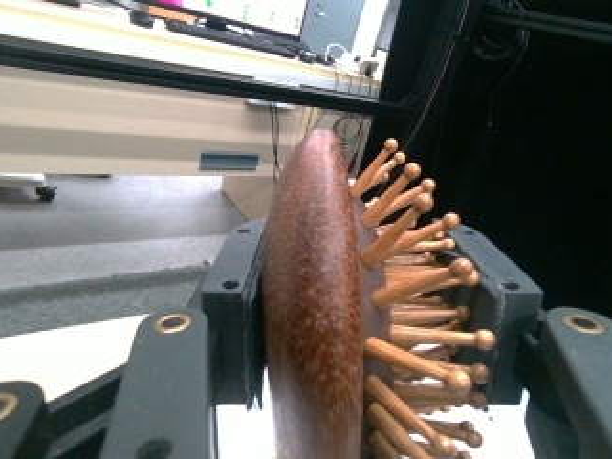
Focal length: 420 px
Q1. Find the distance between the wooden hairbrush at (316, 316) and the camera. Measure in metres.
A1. Approximately 0.069 metres

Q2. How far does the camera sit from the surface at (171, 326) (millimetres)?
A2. Approximately 73 millimetres

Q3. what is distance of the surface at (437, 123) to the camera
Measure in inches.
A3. Approximately 51.0 inches

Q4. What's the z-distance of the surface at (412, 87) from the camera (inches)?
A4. Approximately 50.3 inches

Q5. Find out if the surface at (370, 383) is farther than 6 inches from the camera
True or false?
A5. False

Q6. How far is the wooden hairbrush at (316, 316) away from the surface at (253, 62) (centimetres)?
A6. Approximately 133.1 centimetres

